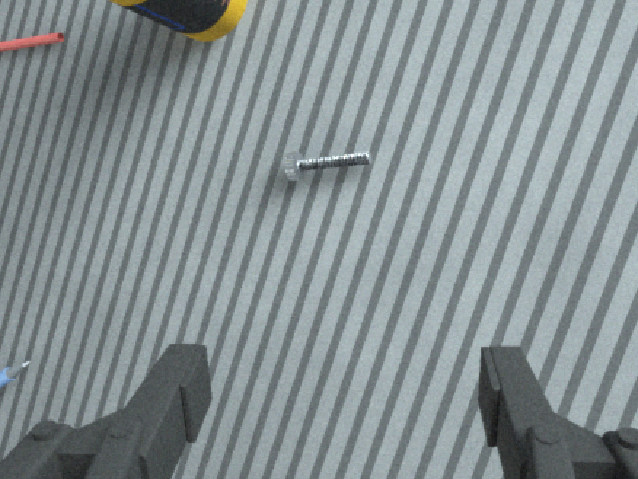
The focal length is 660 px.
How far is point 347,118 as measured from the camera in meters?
0.329

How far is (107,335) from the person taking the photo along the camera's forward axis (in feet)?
1.286

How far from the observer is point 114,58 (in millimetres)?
386

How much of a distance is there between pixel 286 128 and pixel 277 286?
0.270 ft

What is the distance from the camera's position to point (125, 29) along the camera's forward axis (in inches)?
15.06

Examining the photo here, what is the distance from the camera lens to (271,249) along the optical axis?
34.7cm

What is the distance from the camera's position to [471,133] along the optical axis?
0.997 ft

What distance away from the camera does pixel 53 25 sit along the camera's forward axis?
40.4 centimetres

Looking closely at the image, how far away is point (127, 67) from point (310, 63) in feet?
0.382

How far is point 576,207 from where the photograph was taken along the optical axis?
0.938 ft

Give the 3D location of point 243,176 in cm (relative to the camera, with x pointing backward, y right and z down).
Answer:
(-35.3, -4.0, -3.4)

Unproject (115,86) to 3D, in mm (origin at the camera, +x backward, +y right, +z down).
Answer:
(-386, -118, -89)

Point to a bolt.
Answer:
(302,165)

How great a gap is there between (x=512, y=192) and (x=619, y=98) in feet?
0.200

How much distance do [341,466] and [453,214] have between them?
13.9cm
